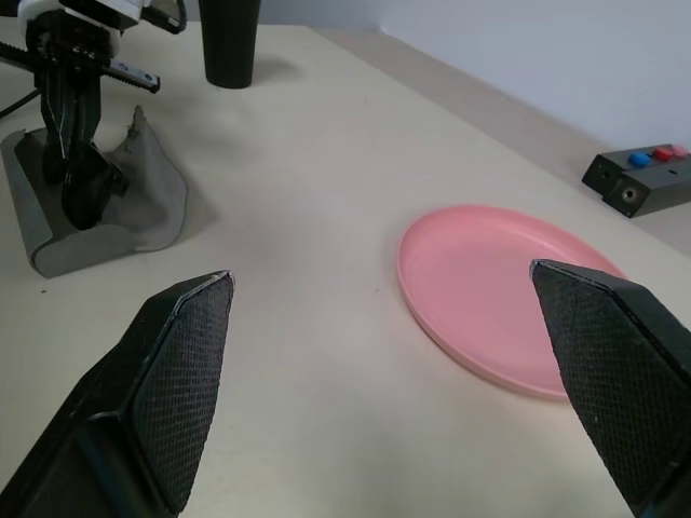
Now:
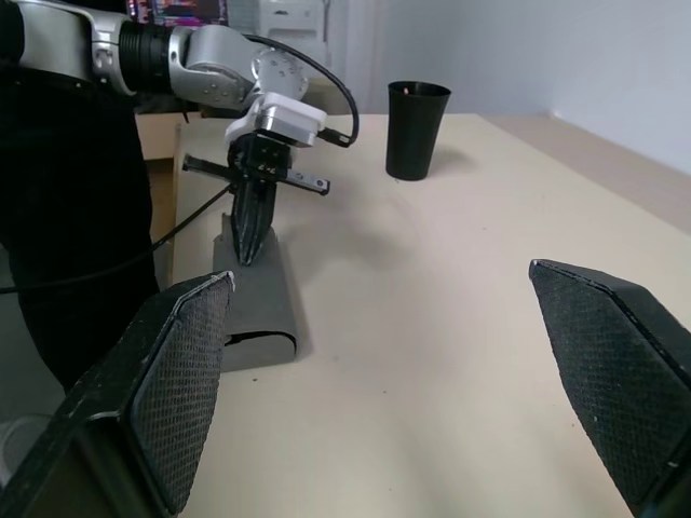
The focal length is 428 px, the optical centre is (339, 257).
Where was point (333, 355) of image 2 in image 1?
[144, 260]
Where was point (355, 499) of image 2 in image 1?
hidden
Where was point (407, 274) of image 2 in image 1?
[227, 178]
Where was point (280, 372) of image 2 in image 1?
[82, 284]
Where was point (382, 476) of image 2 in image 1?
hidden
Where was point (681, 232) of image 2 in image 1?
[478, 132]
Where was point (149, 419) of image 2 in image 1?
on the gripper
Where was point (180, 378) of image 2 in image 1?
on the gripper
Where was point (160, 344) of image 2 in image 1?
on the gripper
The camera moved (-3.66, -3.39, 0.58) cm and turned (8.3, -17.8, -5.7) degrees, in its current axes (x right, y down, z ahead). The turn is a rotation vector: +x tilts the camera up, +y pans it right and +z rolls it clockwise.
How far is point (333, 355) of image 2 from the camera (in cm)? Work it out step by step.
Same point in image 1: (144, 260)
Lens distortion: small
Corrected for the turn = (144, 260) rotated by (-8.3, 17.8, 5.7) degrees = (285, 308)
Disparity in x = 285 - 333 = -48 px
Pixels from centre = 285 - 339 = -54 px
Depth = (focal length * move right - pixels from centre * move ahead) / disparity = (428 * (-3.66) - (-54) * 0.58) / (-48) = (-1566.48 - (-31.32)) / (-48) = -1535.16 / (-48) = 32.0 cm
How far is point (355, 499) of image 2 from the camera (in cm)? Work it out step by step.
Same point in image 1: hidden, so can't triangulate
Depth by eye ~ 22.3 cm
